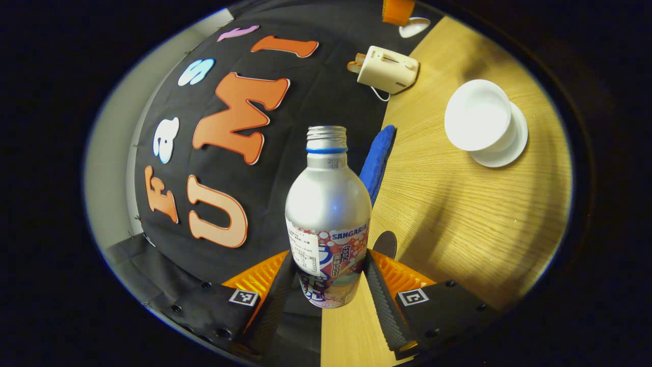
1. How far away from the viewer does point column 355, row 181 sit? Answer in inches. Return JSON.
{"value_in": 4.0}
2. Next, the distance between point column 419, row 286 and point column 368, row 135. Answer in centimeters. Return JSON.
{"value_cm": 55.2}
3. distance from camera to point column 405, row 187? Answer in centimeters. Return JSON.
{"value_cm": 26.0}
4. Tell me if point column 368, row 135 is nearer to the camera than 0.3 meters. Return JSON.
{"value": false}
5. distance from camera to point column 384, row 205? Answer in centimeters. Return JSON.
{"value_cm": 31.5}
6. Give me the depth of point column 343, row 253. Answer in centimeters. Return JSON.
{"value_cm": 9.6}
